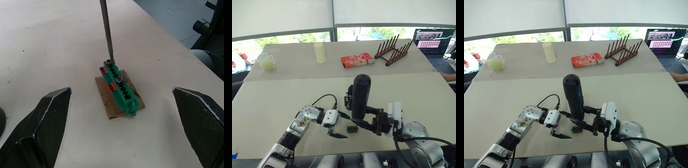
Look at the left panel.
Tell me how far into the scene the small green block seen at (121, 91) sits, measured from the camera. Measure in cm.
About 10.3 centimetres from the camera.
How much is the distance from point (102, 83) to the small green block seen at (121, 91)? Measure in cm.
It comes to 2.6 centimetres.
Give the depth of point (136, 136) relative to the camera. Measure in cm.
Close to 9.8 centimetres.
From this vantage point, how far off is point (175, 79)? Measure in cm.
I'd estimate 12.5 centimetres.
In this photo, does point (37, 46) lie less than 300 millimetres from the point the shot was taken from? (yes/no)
yes
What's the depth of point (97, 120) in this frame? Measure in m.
It's roughly 0.106 metres from the lens.
